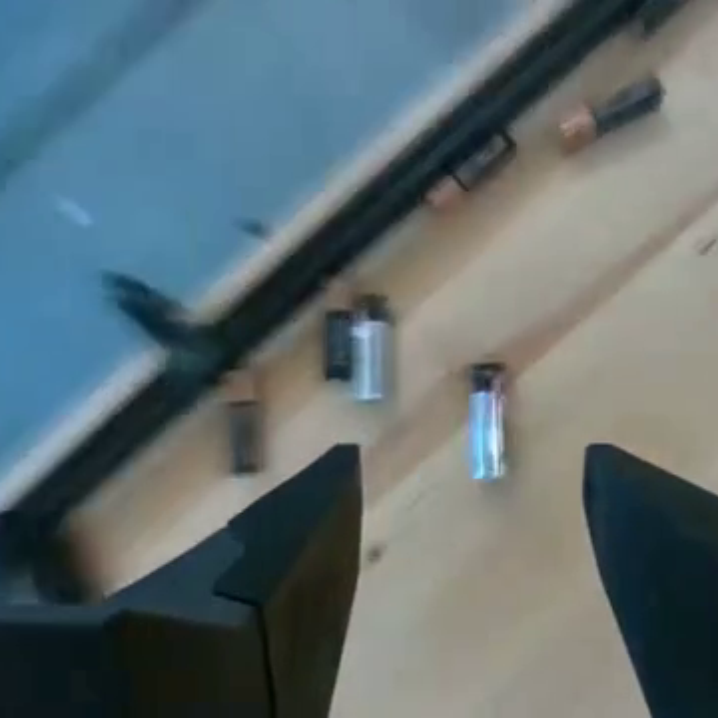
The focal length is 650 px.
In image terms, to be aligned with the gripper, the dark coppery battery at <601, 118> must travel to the left.
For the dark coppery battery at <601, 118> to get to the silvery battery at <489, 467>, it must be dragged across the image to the left.
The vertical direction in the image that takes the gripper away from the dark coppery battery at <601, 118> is down.
